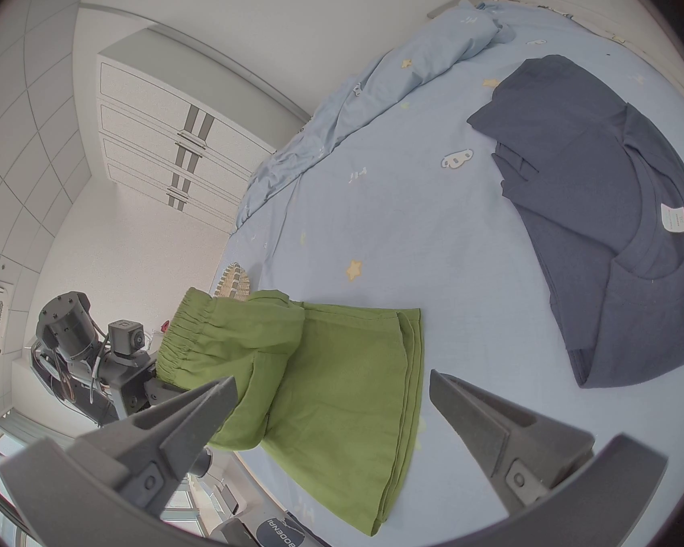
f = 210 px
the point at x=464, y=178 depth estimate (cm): 25.1
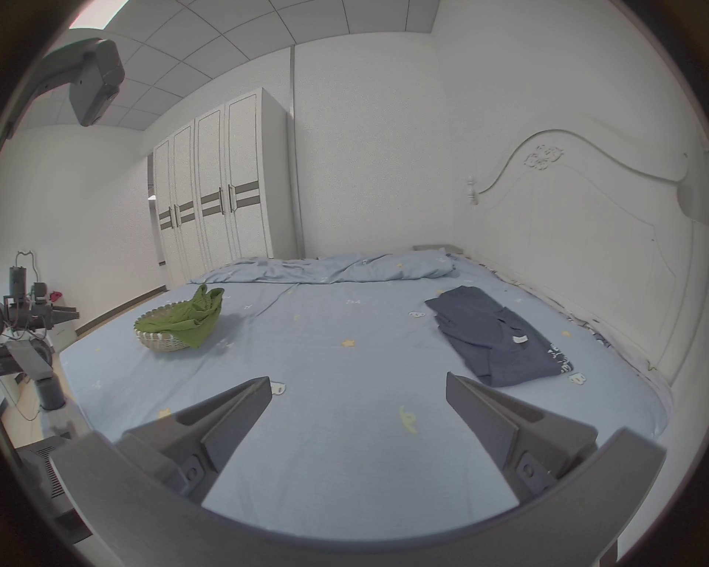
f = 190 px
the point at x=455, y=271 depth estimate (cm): 86.7
